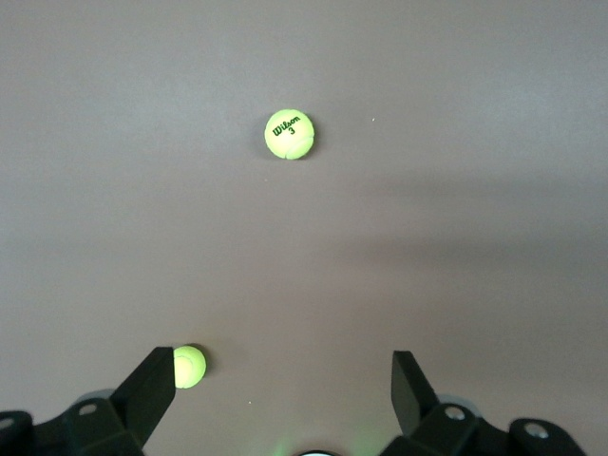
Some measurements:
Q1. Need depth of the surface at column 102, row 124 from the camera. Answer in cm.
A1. 56.3 cm

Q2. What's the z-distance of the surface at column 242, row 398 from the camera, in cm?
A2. 66.3 cm

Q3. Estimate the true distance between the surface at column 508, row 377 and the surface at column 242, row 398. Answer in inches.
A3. 18.3 in

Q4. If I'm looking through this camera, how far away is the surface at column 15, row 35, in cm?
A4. 54.0 cm

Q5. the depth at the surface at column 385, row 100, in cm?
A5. 53.2 cm

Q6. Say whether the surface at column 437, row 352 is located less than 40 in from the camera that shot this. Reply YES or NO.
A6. YES

